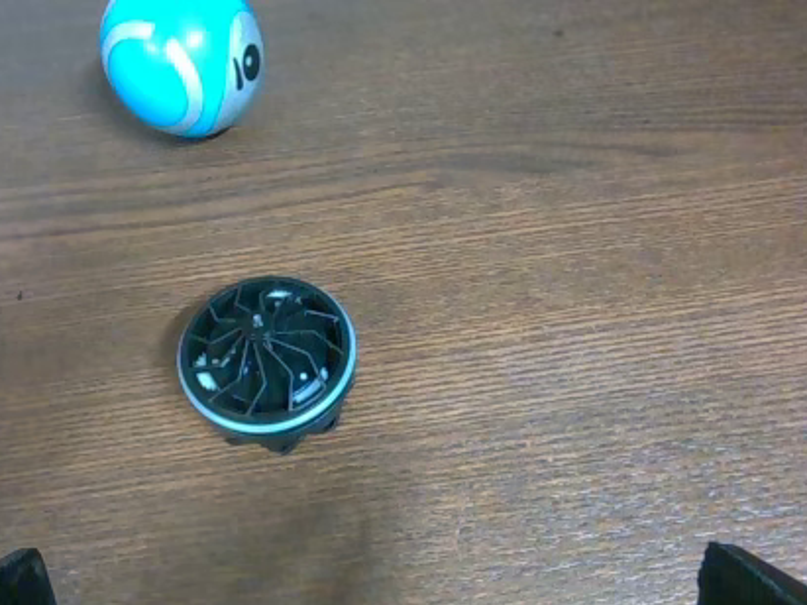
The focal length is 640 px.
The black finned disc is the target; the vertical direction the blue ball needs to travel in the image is down.
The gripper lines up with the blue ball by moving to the left.
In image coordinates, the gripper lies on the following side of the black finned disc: right.
